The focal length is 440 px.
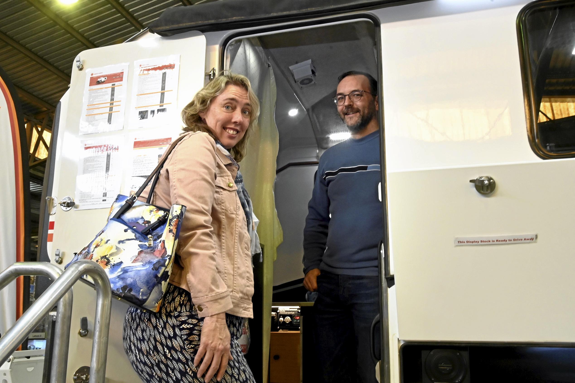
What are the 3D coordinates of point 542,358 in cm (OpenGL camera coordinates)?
(97, -64, -168)

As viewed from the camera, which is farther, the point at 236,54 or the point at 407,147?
the point at 236,54

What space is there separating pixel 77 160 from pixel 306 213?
2.51 metres

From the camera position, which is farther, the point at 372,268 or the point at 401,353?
the point at 372,268

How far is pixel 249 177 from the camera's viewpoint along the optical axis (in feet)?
9.74

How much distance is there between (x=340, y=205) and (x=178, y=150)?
174cm

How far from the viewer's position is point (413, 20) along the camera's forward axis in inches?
83.1

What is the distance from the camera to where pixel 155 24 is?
2.46m

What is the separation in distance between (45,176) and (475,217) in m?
2.28

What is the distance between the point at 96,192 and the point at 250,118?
995 millimetres

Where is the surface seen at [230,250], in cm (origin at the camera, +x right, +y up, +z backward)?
(-19, -20, -148)

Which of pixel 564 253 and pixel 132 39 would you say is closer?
pixel 564 253

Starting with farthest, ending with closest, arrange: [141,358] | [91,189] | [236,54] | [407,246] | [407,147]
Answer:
[236,54] → [91,189] → [407,147] → [407,246] → [141,358]

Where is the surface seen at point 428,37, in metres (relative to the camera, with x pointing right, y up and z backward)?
(0.66, 0.72, -2.07)

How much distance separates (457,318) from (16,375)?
182 cm

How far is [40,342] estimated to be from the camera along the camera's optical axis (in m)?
2.59

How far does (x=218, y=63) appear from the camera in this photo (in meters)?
2.42

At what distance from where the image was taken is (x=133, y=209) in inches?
57.4

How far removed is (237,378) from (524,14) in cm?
192

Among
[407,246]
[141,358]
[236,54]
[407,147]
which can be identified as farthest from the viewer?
[236,54]

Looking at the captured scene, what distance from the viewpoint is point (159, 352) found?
1.31 meters

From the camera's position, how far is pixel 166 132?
91.7 inches

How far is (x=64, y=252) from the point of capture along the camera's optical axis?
7.63ft
